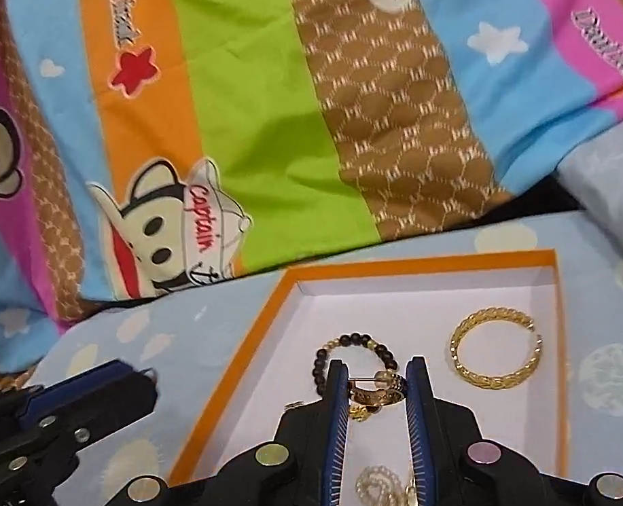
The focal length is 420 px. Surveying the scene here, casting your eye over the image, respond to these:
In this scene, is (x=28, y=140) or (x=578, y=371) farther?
(x=28, y=140)

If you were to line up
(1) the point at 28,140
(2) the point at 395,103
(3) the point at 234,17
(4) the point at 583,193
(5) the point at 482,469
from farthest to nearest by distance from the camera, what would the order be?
1. (1) the point at 28,140
2. (3) the point at 234,17
3. (2) the point at 395,103
4. (4) the point at 583,193
5. (5) the point at 482,469

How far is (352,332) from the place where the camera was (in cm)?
29.5

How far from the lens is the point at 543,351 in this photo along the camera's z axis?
0.702 ft

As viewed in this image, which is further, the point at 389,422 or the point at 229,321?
the point at 229,321

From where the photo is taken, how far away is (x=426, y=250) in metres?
0.345

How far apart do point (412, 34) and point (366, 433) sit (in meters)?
0.393

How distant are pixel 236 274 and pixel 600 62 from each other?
46.2 cm

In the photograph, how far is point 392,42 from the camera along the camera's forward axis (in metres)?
0.409

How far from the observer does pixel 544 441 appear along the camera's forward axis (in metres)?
0.172

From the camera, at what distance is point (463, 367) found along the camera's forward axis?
0.229m

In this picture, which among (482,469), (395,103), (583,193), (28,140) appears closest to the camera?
(482,469)

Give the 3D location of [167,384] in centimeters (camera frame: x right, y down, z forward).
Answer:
(-12.4, 10.8, 32.8)

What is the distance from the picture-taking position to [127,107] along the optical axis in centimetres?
47.3

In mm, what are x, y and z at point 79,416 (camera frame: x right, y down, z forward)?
(-84, 55, 125)

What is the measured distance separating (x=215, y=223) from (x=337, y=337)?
24.7 cm

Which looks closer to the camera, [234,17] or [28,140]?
[234,17]

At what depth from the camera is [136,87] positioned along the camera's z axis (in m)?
0.471

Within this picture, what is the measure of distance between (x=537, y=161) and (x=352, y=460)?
288 mm

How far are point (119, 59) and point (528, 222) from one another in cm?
51.2

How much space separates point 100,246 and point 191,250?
156 mm

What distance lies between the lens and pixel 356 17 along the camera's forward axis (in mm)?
420

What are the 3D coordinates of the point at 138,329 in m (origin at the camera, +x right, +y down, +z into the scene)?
(-0.185, 0.077, 0.417)
